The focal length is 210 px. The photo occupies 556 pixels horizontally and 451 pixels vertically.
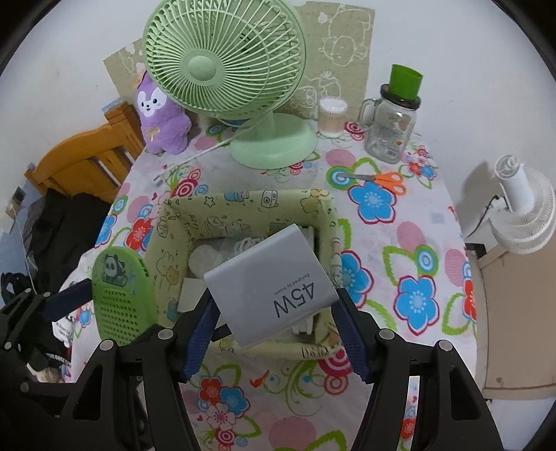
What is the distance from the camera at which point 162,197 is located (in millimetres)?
365

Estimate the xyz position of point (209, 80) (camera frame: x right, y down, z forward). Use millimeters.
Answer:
(-77, -180, 187)

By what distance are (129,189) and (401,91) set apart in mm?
563

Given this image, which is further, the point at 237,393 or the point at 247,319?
the point at 237,393

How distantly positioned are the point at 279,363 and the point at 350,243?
7.35 inches

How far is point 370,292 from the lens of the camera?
0.253 meters

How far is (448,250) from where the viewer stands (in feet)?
0.865

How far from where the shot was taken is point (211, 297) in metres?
0.104

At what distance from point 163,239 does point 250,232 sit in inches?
4.23

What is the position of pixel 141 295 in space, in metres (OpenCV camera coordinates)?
(-0.084, 0.037, 0.111)

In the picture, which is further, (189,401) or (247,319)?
(189,401)

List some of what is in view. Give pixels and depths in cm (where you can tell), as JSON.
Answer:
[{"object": "open box", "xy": [250, 208], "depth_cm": 23.0}, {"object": "white fan", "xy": [521, 215]}]

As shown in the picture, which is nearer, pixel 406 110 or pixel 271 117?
pixel 406 110

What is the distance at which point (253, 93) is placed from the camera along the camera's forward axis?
206 mm

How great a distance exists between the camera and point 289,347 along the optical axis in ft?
0.497

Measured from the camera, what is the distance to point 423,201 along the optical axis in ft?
1.013

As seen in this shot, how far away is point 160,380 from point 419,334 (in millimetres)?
295

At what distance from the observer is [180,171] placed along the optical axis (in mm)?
395
